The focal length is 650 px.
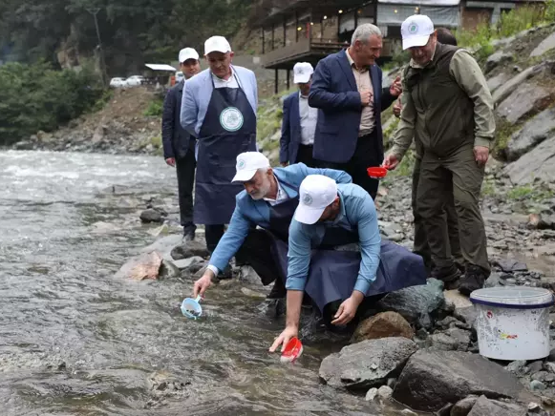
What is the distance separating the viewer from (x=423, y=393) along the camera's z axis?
10.1 ft

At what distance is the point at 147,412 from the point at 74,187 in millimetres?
12369

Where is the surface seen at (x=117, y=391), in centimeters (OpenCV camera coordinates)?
(-82, 94, 333)

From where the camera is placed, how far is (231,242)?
4.14 m

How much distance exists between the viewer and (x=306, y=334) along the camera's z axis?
13.6 feet

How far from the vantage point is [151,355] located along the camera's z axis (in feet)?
12.8

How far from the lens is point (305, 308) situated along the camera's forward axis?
14.8 ft

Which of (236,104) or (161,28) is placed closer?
(236,104)

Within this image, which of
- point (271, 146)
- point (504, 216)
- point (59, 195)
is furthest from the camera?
point (271, 146)

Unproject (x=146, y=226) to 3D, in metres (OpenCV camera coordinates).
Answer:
(-1.80, 0.26, 8.95)

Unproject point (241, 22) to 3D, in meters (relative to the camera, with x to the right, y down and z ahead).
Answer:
(-2.90, -14.86, 52.00)

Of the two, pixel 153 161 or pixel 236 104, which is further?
pixel 153 161

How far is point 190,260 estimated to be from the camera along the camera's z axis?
607 centimetres

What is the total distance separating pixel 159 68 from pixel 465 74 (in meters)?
45.0

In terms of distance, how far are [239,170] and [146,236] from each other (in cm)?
462

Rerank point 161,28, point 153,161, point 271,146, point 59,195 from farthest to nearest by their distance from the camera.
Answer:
1. point 161,28
2. point 153,161
3. point 271,146
4. point 59,195

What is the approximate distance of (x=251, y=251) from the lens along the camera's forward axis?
14.2ft

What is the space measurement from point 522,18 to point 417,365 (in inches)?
508

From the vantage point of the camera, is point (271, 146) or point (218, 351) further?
point (271, 146)

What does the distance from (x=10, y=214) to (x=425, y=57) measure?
7.97m

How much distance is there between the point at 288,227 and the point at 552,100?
719 centimetres

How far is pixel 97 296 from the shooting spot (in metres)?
5.19

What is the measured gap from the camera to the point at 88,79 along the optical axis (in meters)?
50.0
